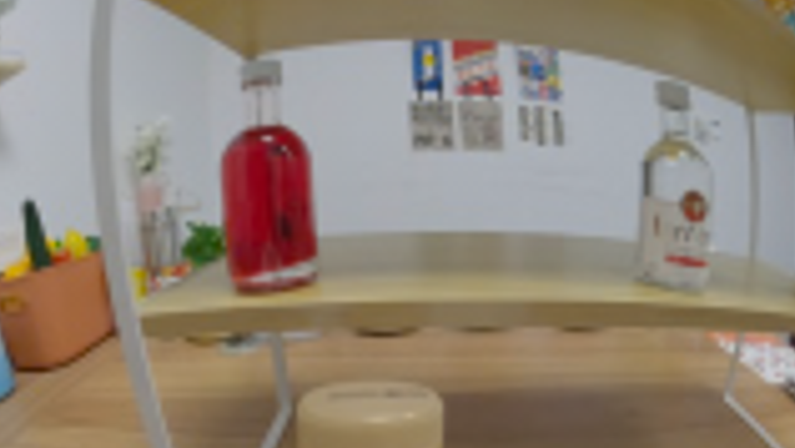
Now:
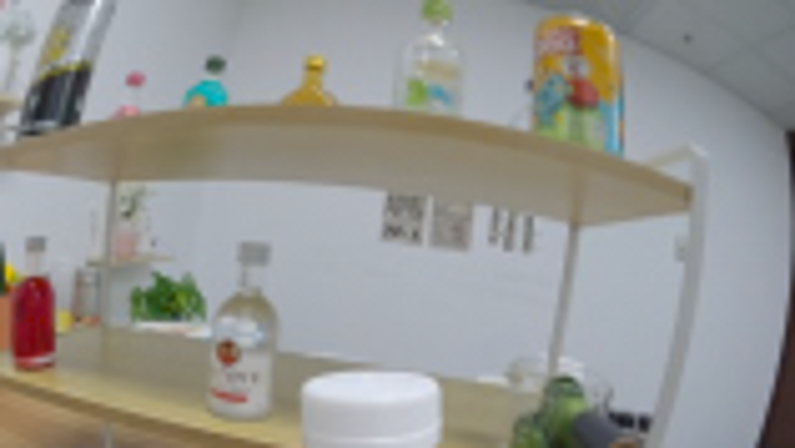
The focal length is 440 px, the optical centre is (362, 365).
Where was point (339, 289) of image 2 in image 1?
[378, 207]
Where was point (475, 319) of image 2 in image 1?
[521, 217]
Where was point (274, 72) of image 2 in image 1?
hidden
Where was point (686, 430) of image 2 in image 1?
hidden
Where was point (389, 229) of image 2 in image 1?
[419, 138]
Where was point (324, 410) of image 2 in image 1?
moved
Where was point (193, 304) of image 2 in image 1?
hidden
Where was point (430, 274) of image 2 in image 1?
[468, 177]
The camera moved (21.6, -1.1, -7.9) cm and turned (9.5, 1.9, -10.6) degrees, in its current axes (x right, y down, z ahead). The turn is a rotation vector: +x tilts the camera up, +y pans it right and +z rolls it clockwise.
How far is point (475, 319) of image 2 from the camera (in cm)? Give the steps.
Same point in image 1: (521, 217)
Lens distortion: too large to triangulate
Depth ~ 201.8 cm
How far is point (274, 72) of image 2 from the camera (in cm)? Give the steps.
Same point in image 1: hidden, so can't triangulate
Depth ~ 184.6 cm
